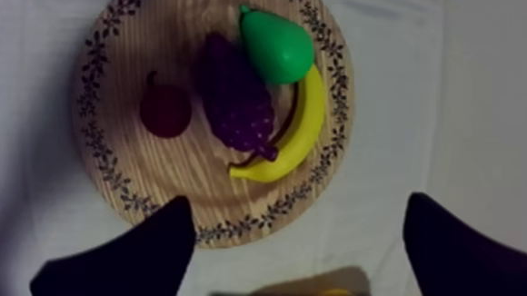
Between the small red fruit located at <166, 103> and the pear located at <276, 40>, which one has the shorter length in reality? Answer in JSON.
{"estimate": "small red fruit"}

Relative to the pear, which way is the wooden board located at <179, 4> in the photo: right or left? Answer in JSON.
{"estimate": "left"}

The banana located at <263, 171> is the goal: which vertical direction on screen gets the pear there? Answer in JSON.
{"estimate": "down"}

Which direction, right or left, would a robot push the banana to get it to the small red fruit located at <166, 103>? Answer in JSON.
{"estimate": "left"}

The pear is the goal: which vertical direction on screen gets the small red fruit located at <166, 103> there? Answer in JSON.
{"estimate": "up"}

